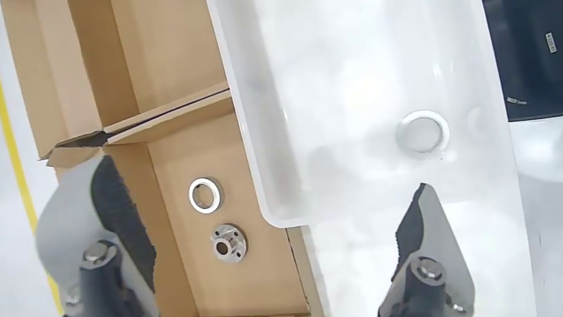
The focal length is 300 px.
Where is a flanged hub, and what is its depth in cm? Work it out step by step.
Position in the image: (228, 238)
Edges: (225, 223), (235, 263)
Apparent size = √((235 − 225)² + (263 − 223)²) = 41 px
Physical size ≈ 5.6 cm
Depth = focal length × physical size / apparent size = 300 × 5.6 / 41 = 41.0 cm
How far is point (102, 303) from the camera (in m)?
0.07
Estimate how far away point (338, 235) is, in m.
0.35
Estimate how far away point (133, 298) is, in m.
0.08
